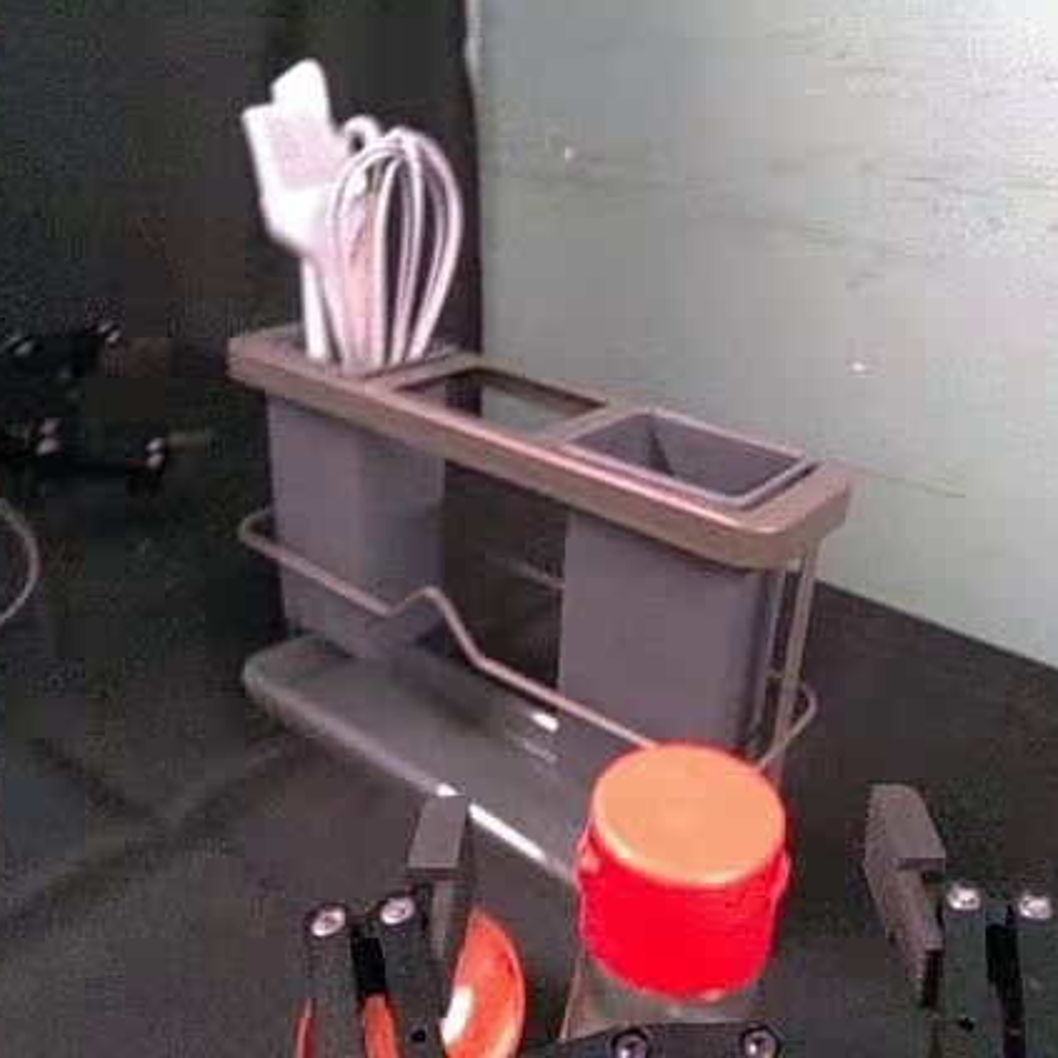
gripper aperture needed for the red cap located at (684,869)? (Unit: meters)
0.030 m.

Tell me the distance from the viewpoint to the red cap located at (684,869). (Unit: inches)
5.1 in.

